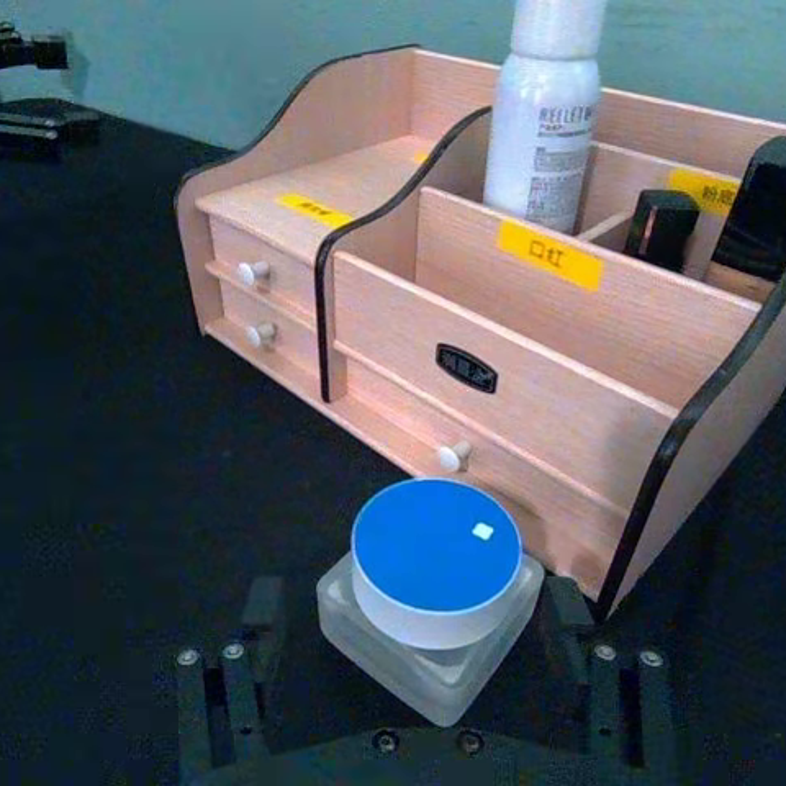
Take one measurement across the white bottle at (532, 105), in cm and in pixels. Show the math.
Actual size ≈ 4.1 cm
Opposite edges: (496, 99), (595, 118)
Size in the image = √((595 - 496)² + (118 - 99)²) = 101 px
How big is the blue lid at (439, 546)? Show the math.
Actual size ≈ 5.3 cm
Opposite edges: (352, 546), (521, 546)
Size in the image = 521 - 352 = 169 px
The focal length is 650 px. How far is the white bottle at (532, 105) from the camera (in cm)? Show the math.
Depth = focal length · actual size / size in the image = 650 · 4.1 / 101 = 26.4 cm
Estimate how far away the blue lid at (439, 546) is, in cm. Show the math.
Depth = focal length · actual size / size in the image = 650 · 5.3 / 169 = 20.4 cm
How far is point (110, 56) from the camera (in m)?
0.714
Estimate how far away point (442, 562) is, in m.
0.196
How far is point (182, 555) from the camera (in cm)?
26.6
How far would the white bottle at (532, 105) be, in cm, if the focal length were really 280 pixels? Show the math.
Depth = focal length · actual size / size in the image = 280 · 4.1 / 101 = 11.4 cm
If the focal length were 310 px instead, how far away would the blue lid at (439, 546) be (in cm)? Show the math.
Depth = focal length · actual size / size in the image = 310 · 5.3 / 169 = 9.7 cm
